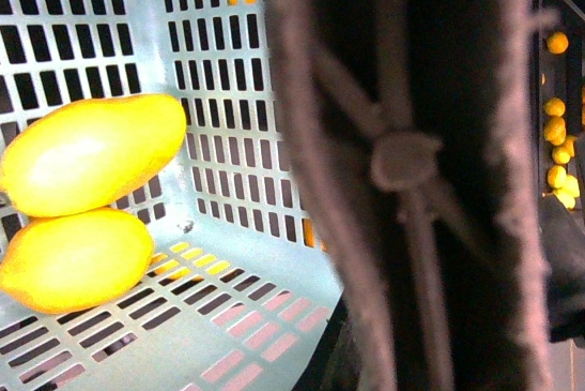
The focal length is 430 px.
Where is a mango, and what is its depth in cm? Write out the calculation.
Location: (91, 152)
Opposite edges: (74, 102), (111, 202)
Span in pixels = sqrt((111 - 74)^2 + (202 - 102)^2) = 107 px
True span: about 6.1 cm
Distance = focal length * true span / span in pixels = 430 * 6.1 / 107 = 24.5 cm
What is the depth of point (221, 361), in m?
0.230
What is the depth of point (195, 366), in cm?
22.8
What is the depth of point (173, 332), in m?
0.252
